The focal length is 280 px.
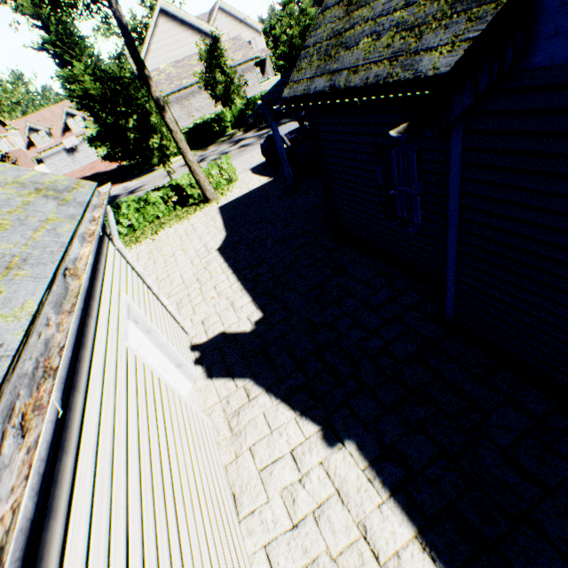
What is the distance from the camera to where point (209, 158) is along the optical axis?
73.6 feet

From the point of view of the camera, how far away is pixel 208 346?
6211 millimetres

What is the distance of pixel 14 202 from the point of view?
345 cm

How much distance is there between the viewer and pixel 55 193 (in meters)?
4.25

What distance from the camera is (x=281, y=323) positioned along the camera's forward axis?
601cm

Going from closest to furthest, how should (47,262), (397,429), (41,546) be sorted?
(41,546)
(47,262)
(397,429)

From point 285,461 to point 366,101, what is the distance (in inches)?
203

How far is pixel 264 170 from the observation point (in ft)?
49.0

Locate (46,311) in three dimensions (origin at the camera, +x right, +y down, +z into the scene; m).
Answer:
(-1.73, 0.20, 2.07)

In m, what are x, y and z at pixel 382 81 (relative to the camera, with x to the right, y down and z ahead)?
(1.33, -2.75, 3.86)

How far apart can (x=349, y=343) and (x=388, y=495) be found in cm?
225

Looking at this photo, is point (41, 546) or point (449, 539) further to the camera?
point (449, 539)

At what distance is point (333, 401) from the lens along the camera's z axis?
4367 millimetres

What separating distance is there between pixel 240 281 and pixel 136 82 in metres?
13.3

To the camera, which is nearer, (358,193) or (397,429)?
(397,429)

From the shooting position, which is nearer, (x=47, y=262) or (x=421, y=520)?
(x=47, y=262)

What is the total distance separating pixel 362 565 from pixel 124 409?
2910 millimetres

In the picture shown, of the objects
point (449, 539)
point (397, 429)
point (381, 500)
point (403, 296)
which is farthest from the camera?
point (403, 296)

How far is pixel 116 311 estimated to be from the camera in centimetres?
372

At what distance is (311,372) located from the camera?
4879 mm

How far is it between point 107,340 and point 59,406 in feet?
6.37

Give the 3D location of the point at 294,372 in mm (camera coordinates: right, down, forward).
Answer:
(180, 1553, 4996)

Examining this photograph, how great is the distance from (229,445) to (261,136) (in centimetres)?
2298
